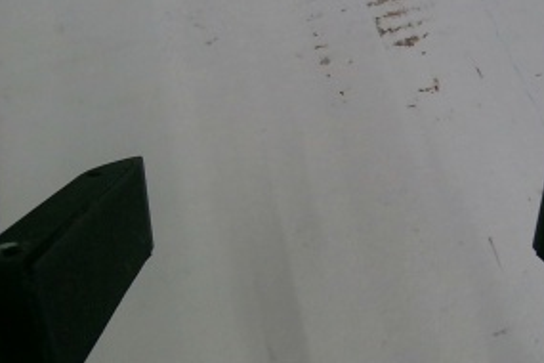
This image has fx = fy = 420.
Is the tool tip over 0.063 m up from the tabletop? Yes.
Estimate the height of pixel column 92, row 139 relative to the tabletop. 0.000 m.
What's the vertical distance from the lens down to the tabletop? 0.213 m.
